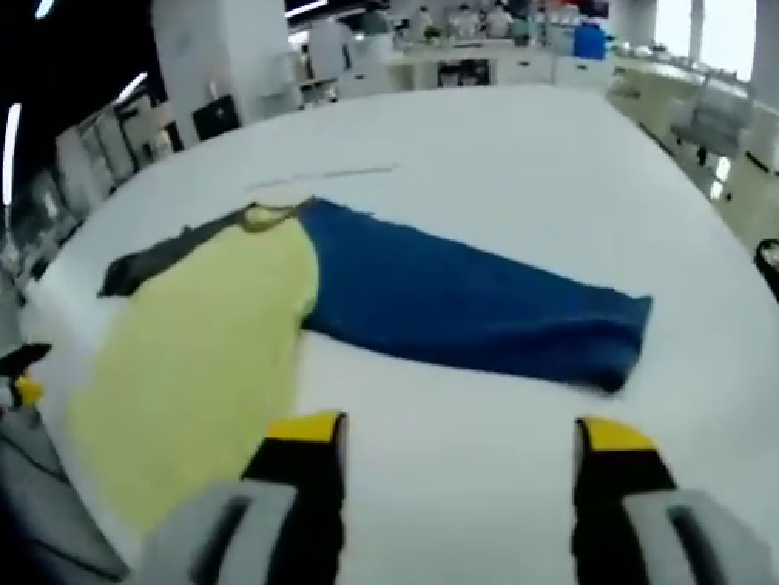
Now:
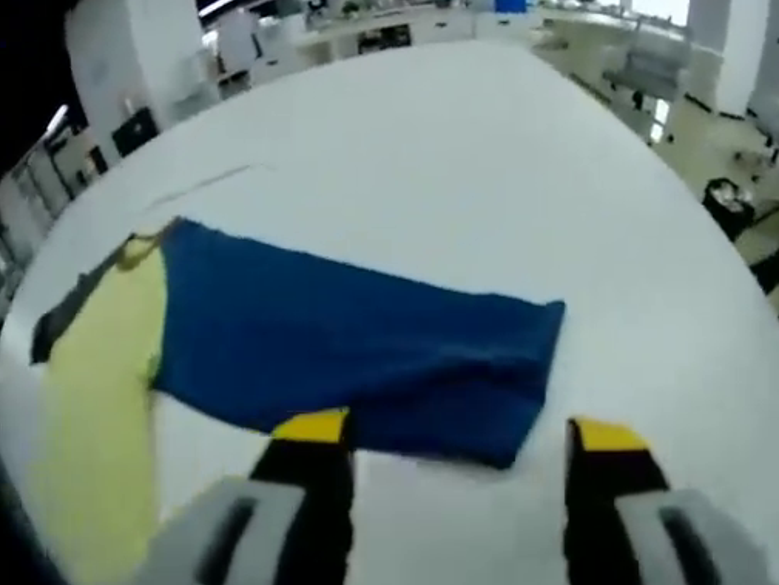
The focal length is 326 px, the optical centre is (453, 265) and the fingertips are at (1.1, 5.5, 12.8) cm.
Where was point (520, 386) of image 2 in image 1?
[620, 343]
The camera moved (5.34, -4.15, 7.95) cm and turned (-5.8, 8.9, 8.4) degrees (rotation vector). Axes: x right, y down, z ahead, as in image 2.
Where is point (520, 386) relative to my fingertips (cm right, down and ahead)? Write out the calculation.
Same point in image 1: (620, 343)
Lens distortion: significant, but it mostly cancels in the depth
With the camera's turn undone = (620, 343) rotated by (5.8, -8.9, -8.4) degrees = (565, 285)
Parallax in y = 285 − 386 = -101 px
Pixels from centre = 285 − 265 = 20 px
Depth = (focal length × move down − pixels from centre × move ahead) ÷ parallax = (326 × (-4.15) − 20 × 7.95) ÷ (-101) = (-1352.9 − 159) ÷ (-101) = -1511.9 ÷ (-101) = 15.0 cm
Right of the camera ≈ 3.3 cm
Down from the camera ≈ 6.0 cm
Offset = (right, down, depth) − fingertips = (3.3, 6.0, 15.0) − (1.1, 5.5, 12.8) = (2.2, 0.5, 2.2) cm
Between the fingers? no
